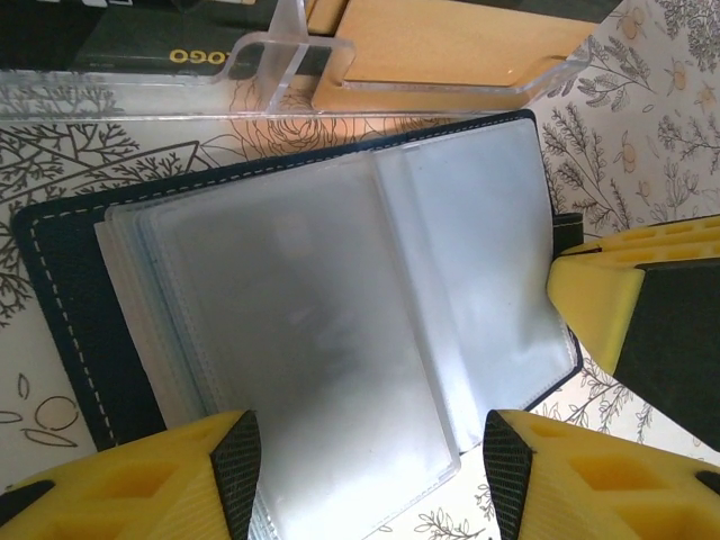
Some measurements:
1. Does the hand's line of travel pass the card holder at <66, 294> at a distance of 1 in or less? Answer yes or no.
No.
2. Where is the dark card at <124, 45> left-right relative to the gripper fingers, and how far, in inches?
2.0 in to the left.
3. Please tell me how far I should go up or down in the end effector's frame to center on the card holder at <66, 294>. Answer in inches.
1.1 in up.
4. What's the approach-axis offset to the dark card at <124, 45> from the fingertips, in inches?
1.2 in.
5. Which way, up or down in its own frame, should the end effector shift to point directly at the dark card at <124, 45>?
Up.
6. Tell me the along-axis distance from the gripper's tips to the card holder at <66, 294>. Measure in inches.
0.4 in.
